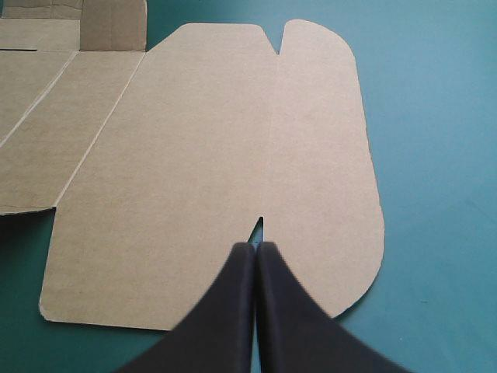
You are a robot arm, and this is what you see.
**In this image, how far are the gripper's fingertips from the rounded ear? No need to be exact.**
Estimated at 10 inches.

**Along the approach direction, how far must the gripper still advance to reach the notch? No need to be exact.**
Estimated 7 inches.

